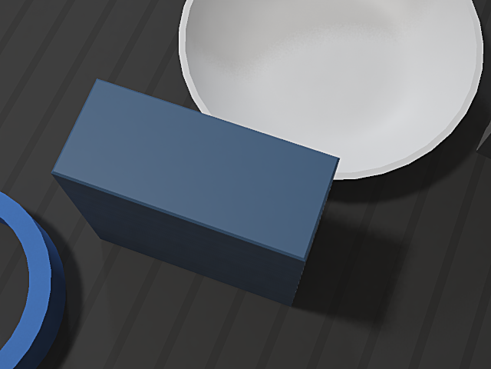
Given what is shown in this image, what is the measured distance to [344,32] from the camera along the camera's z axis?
34.2 centimetres

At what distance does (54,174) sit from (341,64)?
0.525 feet

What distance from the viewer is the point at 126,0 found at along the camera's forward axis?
0.354m

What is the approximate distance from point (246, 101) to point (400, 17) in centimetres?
8.8

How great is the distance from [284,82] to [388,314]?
0.118m

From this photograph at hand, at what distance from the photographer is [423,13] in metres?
0.336

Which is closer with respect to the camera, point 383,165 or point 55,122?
point 383,165

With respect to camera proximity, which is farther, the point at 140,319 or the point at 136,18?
the point at 136,18

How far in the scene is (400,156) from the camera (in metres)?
0.298

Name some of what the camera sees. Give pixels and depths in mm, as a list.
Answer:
- box (196, 190): 230 mm

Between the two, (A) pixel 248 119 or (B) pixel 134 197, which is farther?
(A) pixel 248 119

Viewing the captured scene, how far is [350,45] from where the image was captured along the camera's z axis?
0.340 meters

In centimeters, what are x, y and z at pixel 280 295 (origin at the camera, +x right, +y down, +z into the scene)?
(1.4, 4.5, 28.5)

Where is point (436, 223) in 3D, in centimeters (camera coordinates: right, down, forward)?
(8.6, 1.7, 31.3)

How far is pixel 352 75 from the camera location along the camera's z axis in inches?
13.15

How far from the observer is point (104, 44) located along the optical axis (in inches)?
13.59

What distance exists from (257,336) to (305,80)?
122 millimetres

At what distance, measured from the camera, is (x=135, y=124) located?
0.782ft
